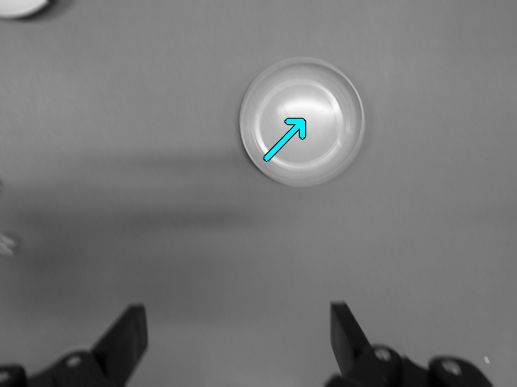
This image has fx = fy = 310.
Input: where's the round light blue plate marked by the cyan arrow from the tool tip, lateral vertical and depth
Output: 0.084 m to the right / 0.139 m up / 0.367 m forward
